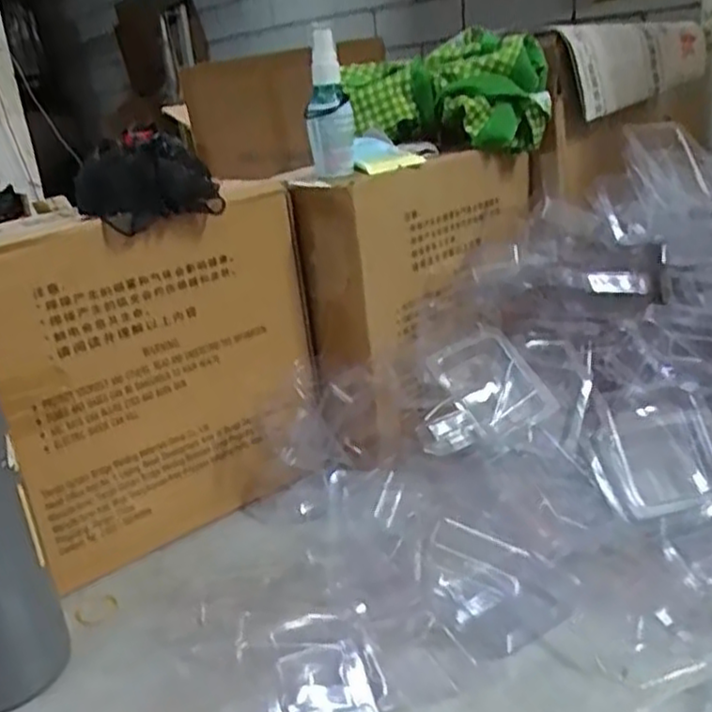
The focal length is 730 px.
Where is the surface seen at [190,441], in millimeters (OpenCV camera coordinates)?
(-141, 73, 620)

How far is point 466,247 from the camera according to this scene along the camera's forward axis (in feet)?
2.393

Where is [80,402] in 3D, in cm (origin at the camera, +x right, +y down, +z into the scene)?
(-20.8, 3.5, 55.2)

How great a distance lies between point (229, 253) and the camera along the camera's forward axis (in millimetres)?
607

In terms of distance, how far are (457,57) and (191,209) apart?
1.134 ft

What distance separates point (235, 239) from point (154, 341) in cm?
10.7

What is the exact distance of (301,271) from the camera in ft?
2.164

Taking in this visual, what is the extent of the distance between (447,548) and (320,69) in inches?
16.00

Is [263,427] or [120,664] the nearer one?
[120,664]

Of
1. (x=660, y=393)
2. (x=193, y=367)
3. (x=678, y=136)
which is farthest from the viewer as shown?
(x=678, y=136)

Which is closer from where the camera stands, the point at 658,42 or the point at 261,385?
the point at 261,385

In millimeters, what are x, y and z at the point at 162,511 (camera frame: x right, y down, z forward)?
(-164, 131, 617)

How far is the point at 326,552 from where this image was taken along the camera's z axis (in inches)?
22.59

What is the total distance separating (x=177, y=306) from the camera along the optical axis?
58.8 centimetres

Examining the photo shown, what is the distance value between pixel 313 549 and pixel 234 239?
260 millimetres

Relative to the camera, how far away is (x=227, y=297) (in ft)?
2.021

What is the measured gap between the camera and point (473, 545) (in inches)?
20.86

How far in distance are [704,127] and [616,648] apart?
0.752 metres

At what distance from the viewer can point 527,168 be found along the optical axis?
77.7cm

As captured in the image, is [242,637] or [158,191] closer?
[242,637]

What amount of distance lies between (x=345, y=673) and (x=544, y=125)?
1.788ft

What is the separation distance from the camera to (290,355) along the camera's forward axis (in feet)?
2.175

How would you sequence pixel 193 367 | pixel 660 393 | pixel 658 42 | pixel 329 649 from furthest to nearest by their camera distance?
pixel 658 42, pixel 193 367, pixel 660 393, pixel 329 649
